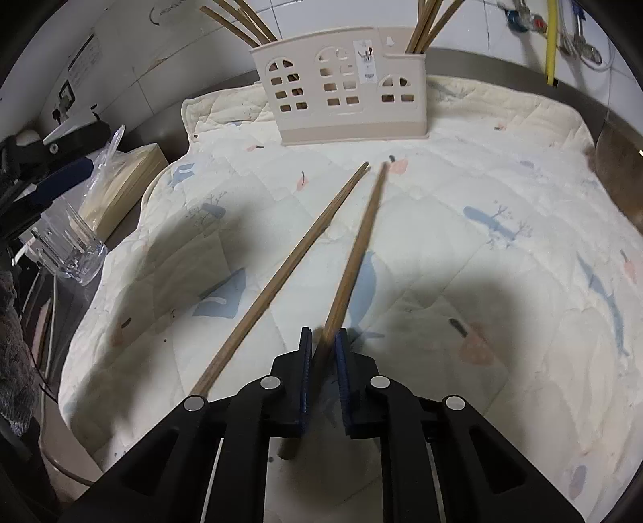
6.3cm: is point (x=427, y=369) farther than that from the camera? Yes.
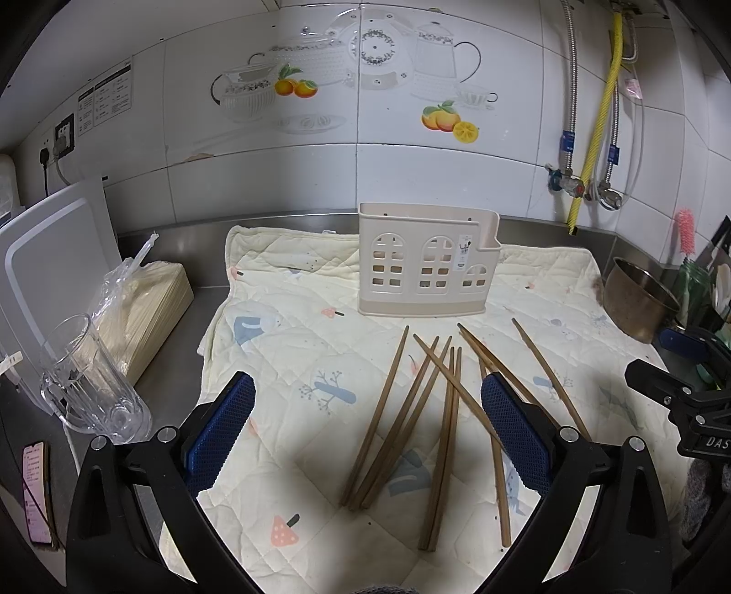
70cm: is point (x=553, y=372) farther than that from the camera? No.
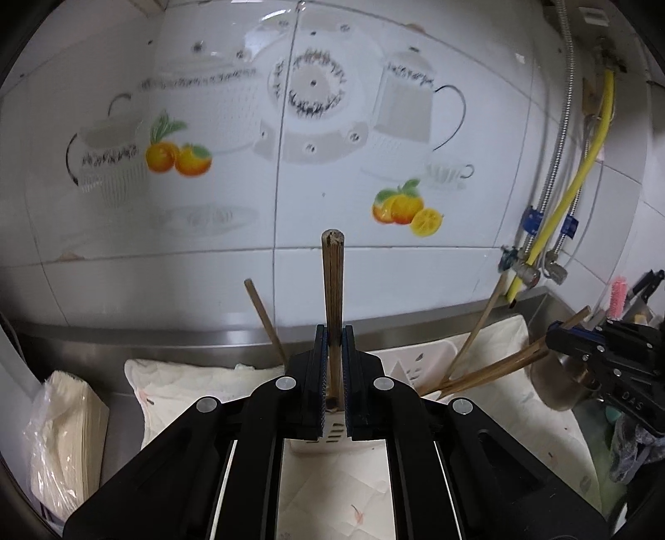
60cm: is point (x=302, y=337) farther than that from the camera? No.
